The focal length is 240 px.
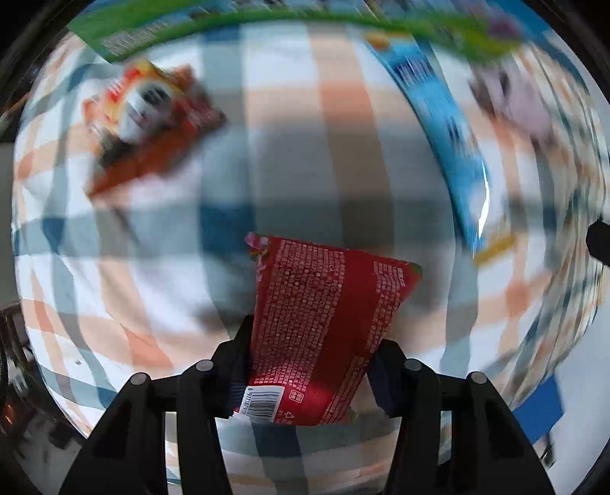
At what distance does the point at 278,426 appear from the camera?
12.8cm

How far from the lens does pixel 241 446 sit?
0.411ft

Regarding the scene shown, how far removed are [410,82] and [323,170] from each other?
88 mm

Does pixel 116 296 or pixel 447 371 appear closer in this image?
pixel 116 296

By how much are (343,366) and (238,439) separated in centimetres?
11.1

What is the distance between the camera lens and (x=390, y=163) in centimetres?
11.7

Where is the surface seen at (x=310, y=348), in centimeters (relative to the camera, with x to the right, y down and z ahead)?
(0.1, 3.7, 9.0)

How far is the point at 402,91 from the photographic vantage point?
11.2 cm

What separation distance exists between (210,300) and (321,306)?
0.059 m

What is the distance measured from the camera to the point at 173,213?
0.108m

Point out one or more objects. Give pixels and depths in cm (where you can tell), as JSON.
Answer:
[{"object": "long blue packet", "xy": [439, 125], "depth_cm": 11.0}, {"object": "orange-red snack bag", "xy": [148, 114]}, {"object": "red snack packet", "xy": [323, 323], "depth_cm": 8.8}, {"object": "checked tablecloth", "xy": [152, 323], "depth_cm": 10.7}]

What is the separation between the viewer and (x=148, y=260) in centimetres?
10.5

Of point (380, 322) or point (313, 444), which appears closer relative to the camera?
point (380, 322)

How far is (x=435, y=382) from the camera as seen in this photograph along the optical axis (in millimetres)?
62

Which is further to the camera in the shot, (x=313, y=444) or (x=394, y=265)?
(x=313, y=444)

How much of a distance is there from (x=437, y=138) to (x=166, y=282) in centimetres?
17.5

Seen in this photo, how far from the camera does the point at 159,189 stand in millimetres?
106

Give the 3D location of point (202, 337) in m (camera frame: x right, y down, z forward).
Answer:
(-0.056, 0.043, 0.112)
